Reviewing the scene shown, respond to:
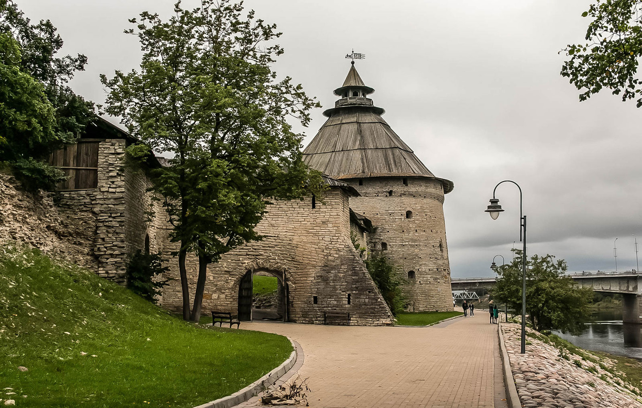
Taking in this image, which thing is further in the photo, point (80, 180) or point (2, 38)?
point (80, 180)

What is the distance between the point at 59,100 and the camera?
19.2 metres

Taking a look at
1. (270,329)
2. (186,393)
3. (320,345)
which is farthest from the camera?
(270,329)

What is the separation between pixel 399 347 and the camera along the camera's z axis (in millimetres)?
18406

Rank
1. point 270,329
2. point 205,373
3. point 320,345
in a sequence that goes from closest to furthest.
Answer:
point 205,373 → point 320,345 → point 270,329

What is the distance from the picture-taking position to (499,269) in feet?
113

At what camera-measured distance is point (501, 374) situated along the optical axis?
12.6 metres

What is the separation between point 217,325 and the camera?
80.9 feet

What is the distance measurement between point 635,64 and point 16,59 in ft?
50.7

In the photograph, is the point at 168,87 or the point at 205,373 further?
the point at 168,87

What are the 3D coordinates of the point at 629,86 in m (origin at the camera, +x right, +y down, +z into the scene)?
(5.39, -2.05, 10.02)

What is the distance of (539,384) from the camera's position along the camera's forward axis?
11086 mm

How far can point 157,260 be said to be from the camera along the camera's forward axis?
859 inches

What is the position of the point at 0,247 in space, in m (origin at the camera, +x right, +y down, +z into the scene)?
(-8.05, 1.09, 14.42)

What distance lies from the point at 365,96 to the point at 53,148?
40.6m

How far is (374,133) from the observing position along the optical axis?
51.0 meters

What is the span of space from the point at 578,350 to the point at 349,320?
11169 mm

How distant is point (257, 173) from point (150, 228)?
256 inches

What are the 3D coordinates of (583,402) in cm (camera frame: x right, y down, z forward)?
(485, 367, 1059)

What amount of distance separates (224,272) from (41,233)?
12.2 metres

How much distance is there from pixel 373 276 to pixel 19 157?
23.5m

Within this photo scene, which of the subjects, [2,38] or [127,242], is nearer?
[2,38]

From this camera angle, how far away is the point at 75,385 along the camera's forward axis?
8.92m
